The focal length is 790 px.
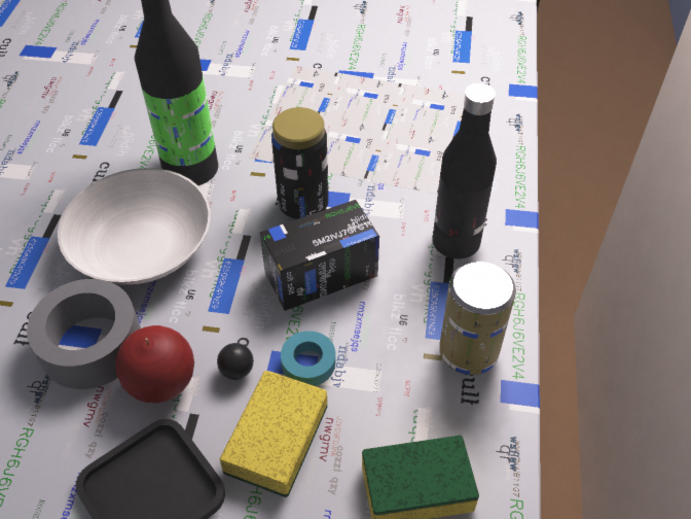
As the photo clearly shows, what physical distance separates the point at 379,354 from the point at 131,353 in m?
0.271

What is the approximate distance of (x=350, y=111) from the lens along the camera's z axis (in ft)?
3.767

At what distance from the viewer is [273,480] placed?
2.504ft

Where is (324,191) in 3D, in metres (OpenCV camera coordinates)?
(-0.026, -0.086, 0.992)

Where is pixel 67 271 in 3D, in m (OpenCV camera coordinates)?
(-0.342, 0.014, 0.965)

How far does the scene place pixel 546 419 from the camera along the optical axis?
1.877 metres

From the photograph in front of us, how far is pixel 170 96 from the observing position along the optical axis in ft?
3.067

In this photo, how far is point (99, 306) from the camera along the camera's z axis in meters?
0.902

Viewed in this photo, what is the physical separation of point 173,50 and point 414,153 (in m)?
0.361

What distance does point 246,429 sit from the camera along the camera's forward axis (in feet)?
2.611

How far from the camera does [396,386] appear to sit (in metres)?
0.863

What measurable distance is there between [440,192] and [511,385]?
0.230 metres

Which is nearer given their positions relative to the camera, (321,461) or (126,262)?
(321,461)

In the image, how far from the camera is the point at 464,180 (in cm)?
87.2

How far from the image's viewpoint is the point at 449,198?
2.961 ft

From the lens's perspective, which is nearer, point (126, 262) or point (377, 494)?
point (377, 494)

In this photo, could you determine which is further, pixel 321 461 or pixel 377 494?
pixel 321 461

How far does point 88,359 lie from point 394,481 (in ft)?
1.119

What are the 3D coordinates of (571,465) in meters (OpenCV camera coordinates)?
(0.507, 0.464, 1.804)

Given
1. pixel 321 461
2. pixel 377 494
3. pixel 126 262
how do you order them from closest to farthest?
1. pixel 377 494
2. pixel 321 461
3. pixel 126 262

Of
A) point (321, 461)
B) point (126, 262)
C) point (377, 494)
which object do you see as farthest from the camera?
point (126, 262)

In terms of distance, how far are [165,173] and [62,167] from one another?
174 millimetres

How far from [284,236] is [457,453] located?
0.305 meters
